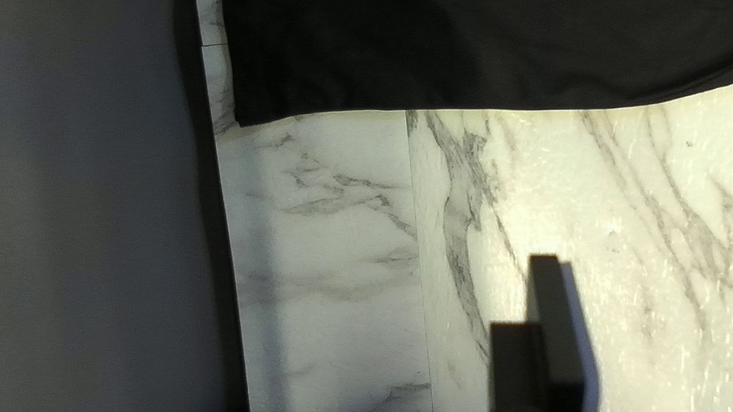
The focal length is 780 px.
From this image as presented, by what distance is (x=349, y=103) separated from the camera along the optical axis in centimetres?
59.0

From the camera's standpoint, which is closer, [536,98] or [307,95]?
[536,98]

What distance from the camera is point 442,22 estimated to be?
56.1 centimetres

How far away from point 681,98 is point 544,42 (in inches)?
3.92

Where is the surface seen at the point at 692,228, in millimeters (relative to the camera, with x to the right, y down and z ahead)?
(223, 14, 518)

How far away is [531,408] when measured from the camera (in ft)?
0.343

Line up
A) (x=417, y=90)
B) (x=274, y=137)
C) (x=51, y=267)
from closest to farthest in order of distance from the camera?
1. (x=51, y=267)
2. (x=417, y=90)
3. (x=274, y=137)

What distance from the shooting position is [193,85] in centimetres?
63.4

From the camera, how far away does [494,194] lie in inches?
22.17

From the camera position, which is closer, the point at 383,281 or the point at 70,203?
the point at 70,203

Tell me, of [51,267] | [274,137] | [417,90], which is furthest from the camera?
[274,137]

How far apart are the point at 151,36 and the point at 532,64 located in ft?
0.917

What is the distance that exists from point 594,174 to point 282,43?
248 mm

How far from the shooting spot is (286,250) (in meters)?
0.623

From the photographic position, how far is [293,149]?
0.612 m

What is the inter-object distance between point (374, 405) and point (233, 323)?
0.134m

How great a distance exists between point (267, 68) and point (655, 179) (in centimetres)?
29.4

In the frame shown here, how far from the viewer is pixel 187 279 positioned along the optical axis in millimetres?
631

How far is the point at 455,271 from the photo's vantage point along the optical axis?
57.9 centimetres

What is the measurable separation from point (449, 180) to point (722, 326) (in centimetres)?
21.9

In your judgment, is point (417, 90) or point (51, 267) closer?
point (51, 267)

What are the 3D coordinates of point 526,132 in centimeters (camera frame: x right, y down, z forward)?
(11.3, -5.1, 55.1)

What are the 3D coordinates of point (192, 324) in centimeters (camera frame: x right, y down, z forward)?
(-13.6, 9.5, 63.3)
